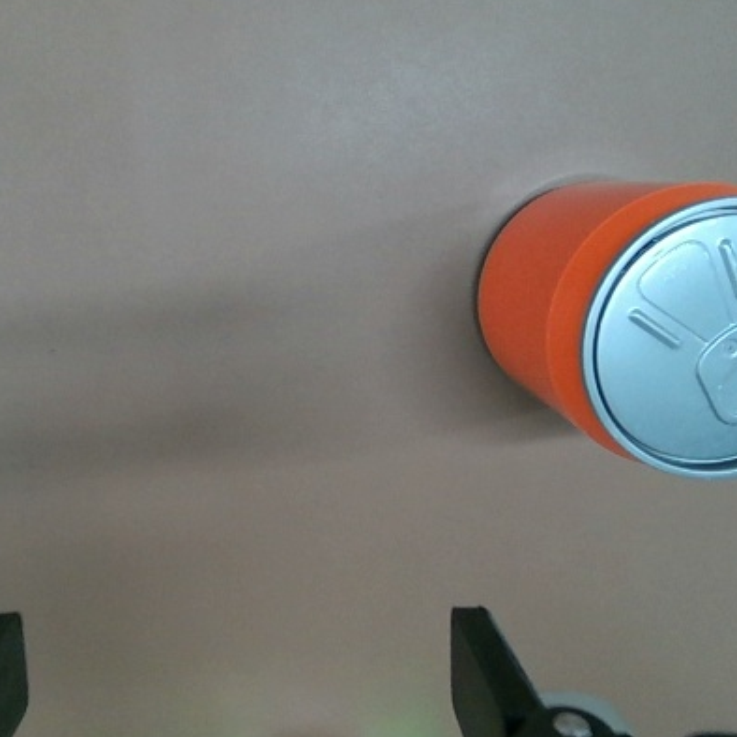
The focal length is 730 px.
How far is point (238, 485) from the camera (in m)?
0.65
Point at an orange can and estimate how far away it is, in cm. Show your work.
Location: (687, 320)
Endpoints: (624, 455), (719, 183)
Size in pixels = √((719 - 624)² + (455 - 183)²) = 288 px
Physical size ≈ 16.3 cm
Depth = focal length × physical size / size in pixels = 730 × 16.3 / 288 = 41.3 cm
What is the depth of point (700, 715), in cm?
70.2
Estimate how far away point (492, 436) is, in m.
0.63
